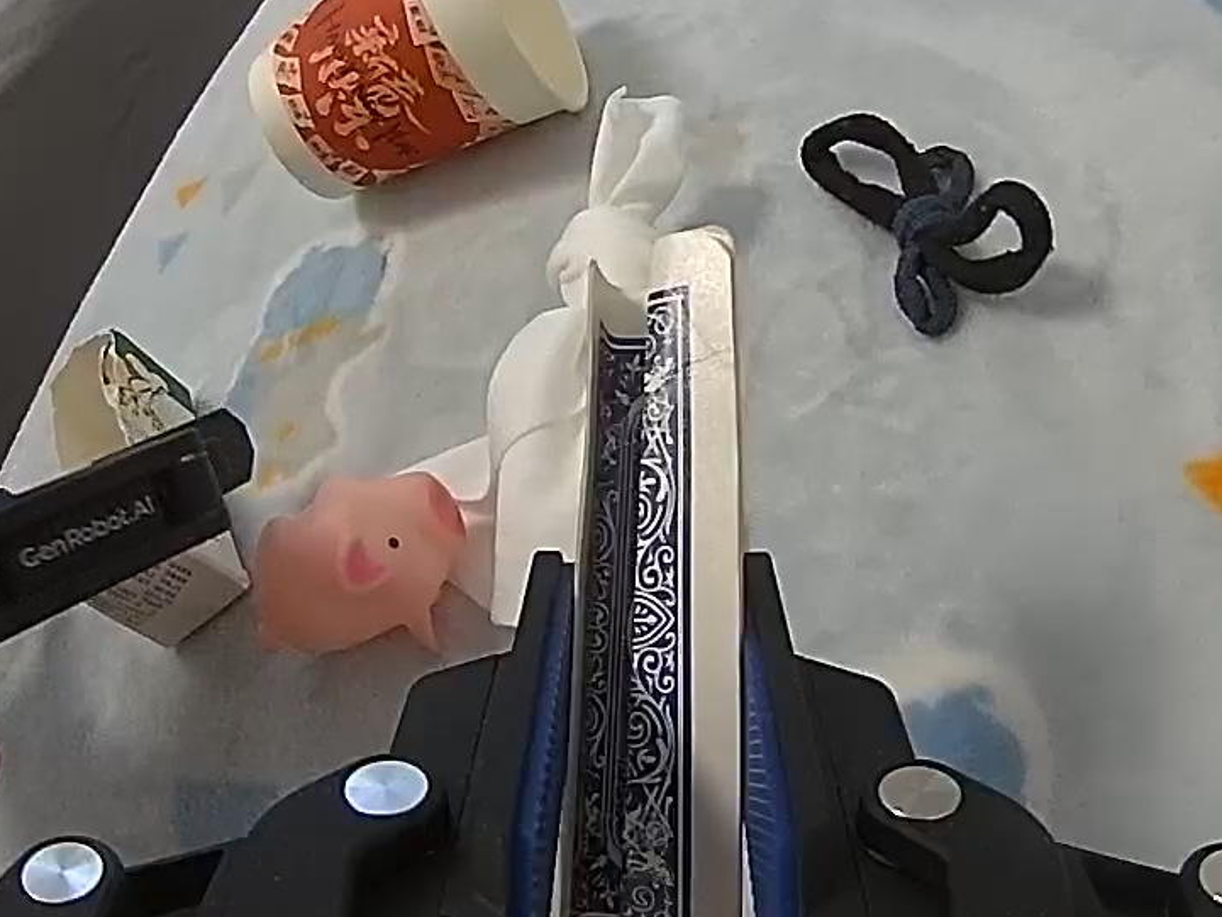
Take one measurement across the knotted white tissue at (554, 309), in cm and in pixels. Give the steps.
True size ≈ 11.9 cm
Edges: (473, 597), (617, 90)
Size in the image = √((617 - 473)² + (597 - 90)²) = 527 px
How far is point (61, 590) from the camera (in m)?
0.149
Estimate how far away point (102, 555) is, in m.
0.158
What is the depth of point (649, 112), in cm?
24.0
